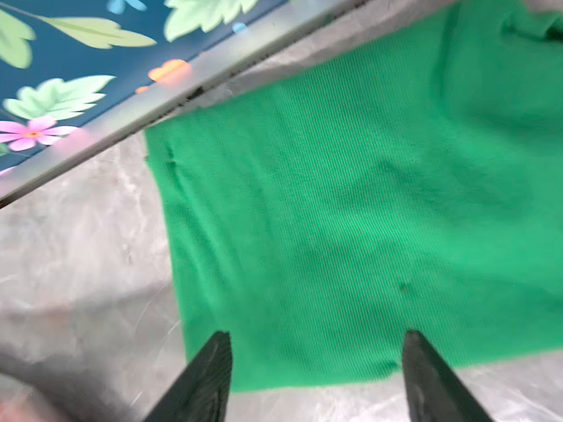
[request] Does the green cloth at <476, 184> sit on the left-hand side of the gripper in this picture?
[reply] no
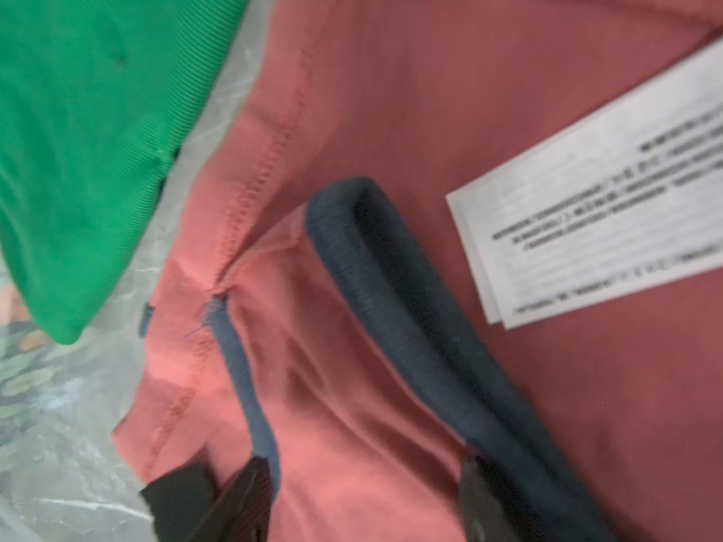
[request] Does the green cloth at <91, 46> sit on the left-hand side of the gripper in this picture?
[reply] yes
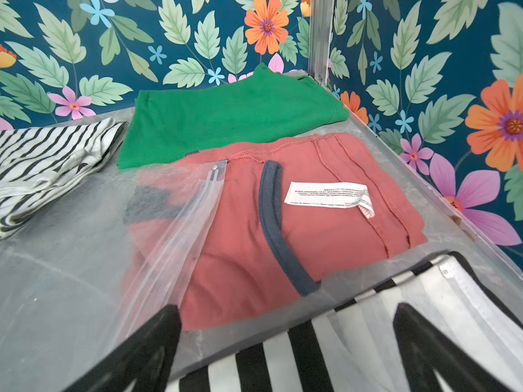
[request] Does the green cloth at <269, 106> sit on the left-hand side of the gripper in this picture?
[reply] yes
